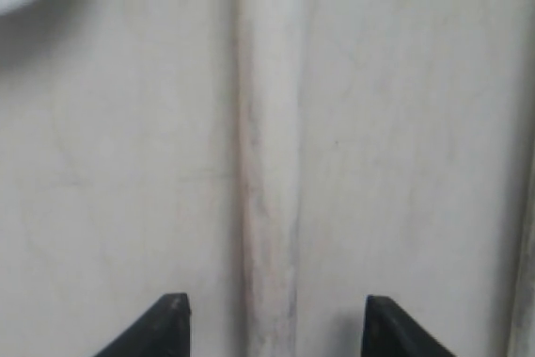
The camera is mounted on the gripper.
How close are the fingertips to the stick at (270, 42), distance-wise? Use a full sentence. The gap between the jaw tips and the stick at (270, 42) is about 7.0 cm.
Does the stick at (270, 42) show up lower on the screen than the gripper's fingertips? No.
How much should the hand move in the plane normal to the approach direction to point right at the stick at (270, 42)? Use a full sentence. The in-plane displacement from the gripper axis to the stick at (270, 42) amounts to 0.3 cm left and 6.9 cm up.
